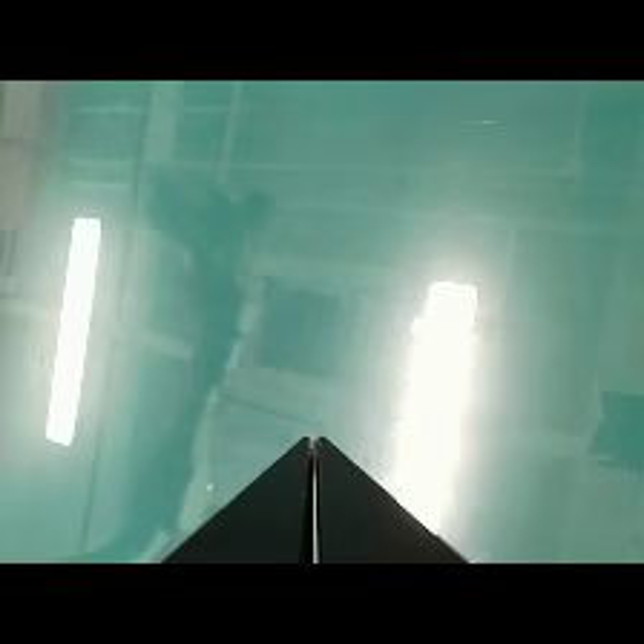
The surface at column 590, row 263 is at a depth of 0.323m.
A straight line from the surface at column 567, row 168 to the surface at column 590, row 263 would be 0.049m long.
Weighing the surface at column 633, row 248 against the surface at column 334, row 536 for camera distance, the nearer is the surface at column 334, row 536.
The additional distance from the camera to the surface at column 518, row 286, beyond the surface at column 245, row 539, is 0.228m.
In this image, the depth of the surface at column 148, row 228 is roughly 0.464m.
